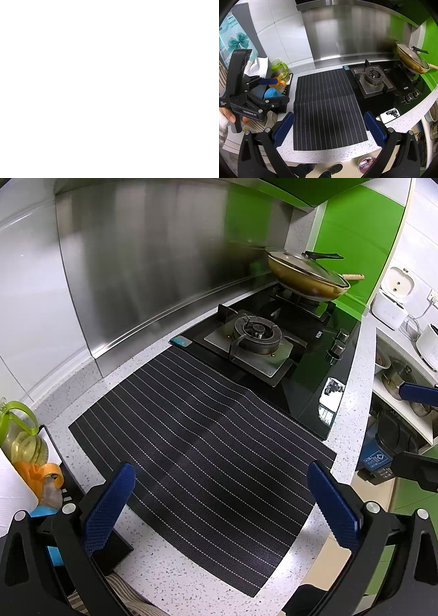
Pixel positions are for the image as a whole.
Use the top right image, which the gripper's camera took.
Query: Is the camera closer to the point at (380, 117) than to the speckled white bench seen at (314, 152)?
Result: no
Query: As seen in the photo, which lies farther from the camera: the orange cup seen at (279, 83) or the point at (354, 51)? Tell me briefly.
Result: The point at (354, 51) is farther.
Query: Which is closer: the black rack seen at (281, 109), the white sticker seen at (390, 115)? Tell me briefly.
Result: The nearer one is the white sticker.
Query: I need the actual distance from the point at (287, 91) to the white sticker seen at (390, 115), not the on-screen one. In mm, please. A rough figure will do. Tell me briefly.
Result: Roughly 565 mm in a straight line.
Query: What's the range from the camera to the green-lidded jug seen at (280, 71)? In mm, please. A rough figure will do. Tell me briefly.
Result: Around 465 mm.
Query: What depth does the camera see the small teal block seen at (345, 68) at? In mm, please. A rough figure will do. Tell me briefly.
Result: It's about 524 mm away.
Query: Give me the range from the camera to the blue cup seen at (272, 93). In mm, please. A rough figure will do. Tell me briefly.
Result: It's about 351 mm away.
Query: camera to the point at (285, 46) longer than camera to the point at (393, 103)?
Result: yes
